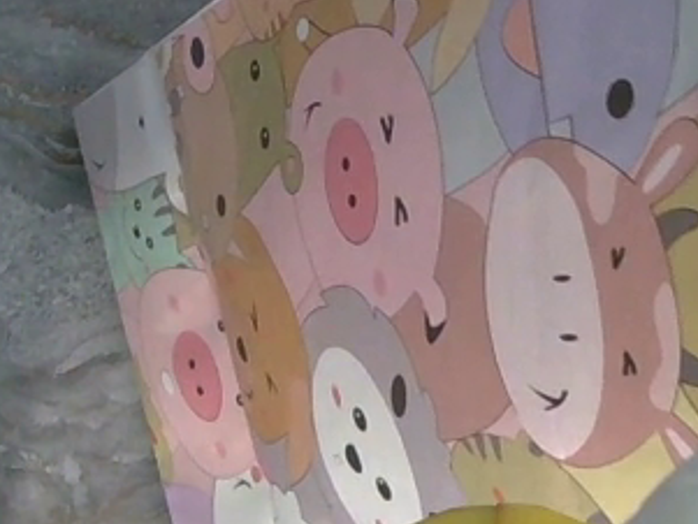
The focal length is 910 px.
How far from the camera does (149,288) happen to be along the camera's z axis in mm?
302

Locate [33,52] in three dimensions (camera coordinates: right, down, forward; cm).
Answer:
(-11.2, -7.6, 34.0)

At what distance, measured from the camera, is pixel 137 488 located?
33.2 centimetres

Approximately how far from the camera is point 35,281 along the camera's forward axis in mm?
328

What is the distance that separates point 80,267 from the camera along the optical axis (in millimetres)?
336

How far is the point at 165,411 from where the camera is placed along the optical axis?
12.27 inches

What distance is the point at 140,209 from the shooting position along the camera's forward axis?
297mm

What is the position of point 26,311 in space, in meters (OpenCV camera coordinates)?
(-0.107, 0.016, 0.325)

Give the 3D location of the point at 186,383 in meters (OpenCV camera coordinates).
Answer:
(-0.049, 0.037, 0.293)

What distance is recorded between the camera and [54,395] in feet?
1.064

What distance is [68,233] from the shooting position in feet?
1.100

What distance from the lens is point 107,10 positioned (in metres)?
0.357
